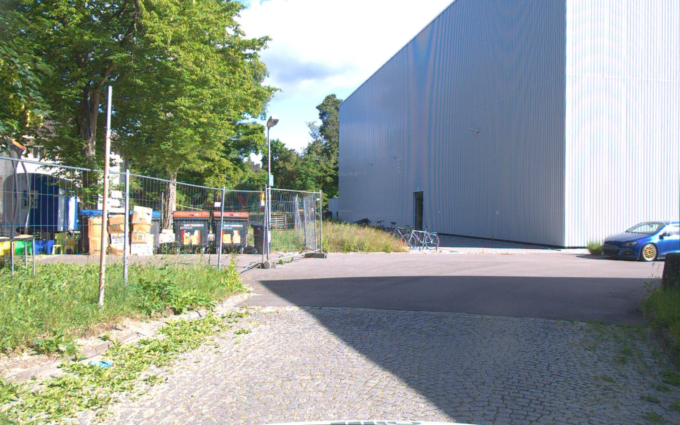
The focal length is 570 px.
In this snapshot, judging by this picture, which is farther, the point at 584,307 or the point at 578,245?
the point at 578,245

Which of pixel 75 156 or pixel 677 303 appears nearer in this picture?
pixel 677 303

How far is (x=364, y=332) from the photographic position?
7.19 meters

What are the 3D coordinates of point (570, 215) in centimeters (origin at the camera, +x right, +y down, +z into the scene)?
(972, 24, 2473)

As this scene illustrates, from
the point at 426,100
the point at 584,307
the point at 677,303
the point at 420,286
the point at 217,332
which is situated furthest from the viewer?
the point at 426,100

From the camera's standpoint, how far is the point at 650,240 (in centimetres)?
1998

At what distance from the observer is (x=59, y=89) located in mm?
17220

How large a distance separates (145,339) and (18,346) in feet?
4.81

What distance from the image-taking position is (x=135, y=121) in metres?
22.2

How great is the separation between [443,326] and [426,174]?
3451cm

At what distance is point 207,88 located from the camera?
64.5 feet

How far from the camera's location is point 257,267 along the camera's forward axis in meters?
15.0

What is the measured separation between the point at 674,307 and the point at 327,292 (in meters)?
5.58

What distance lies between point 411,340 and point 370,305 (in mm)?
2301

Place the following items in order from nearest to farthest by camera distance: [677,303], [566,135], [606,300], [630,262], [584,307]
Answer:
[677,303], [584,307], [606,300], [630,262], [566,135]

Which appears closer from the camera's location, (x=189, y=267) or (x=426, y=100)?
(x=189, y=267)

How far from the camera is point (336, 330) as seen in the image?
24.3 ft

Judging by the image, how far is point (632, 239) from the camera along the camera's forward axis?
20.0 meters

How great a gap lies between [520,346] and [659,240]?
16.3 m

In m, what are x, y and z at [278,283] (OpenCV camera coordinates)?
(-1.45, 1.52, 12.30)

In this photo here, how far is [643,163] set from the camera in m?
25.5

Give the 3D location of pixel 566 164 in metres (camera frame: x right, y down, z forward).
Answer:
(9.55, -1.85, 24.69)

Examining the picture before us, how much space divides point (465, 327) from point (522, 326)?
78 centimetres
